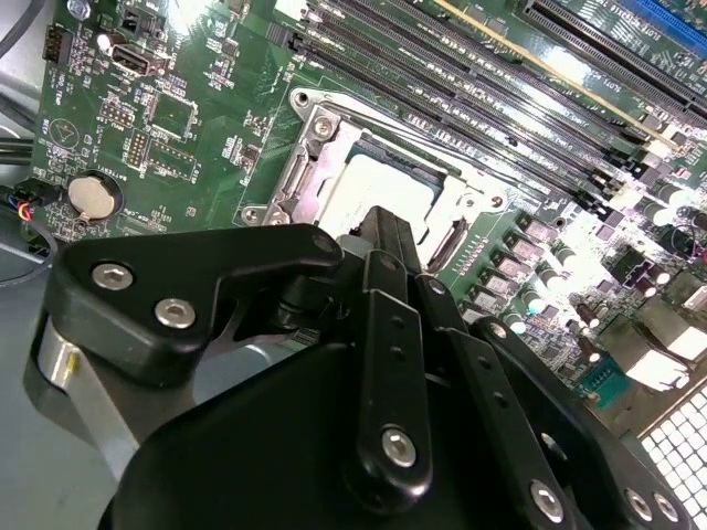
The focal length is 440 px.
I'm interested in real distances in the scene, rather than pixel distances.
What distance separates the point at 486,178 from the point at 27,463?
0.651ft

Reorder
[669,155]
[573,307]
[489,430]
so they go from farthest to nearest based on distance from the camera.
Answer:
[573,307]
[669,155]
[489,430]

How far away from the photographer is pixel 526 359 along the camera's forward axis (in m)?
0.116

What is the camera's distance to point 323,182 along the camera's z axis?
0.611 ft

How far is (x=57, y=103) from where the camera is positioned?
180mm

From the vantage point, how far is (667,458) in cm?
19.7

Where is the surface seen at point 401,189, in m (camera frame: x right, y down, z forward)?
(0.021, -0.030, 0.185)

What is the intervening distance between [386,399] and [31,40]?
213mm

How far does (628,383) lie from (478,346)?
17.5 cm

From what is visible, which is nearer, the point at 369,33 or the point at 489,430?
the point at 489,430

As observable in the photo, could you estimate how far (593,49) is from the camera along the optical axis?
16.3 cm

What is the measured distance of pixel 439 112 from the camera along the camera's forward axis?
177mm

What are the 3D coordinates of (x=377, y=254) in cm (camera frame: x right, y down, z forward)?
(0.7, -0.2, 12.5)

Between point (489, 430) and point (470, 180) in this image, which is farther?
point (470, 180)

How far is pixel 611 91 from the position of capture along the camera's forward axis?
17.1cm

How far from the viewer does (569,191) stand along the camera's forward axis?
0.625 feet

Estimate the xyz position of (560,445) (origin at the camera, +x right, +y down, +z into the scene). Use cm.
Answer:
(4.7, 4.2, 9.8)

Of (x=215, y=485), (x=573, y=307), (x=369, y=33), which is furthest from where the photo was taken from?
(x=573, y=307)

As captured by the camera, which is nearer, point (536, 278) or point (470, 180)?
point (470, 180)

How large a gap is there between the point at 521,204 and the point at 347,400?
15.2 cm

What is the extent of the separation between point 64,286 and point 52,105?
0.154 m

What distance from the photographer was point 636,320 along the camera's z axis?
220mm

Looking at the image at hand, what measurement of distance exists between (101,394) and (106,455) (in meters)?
0.010
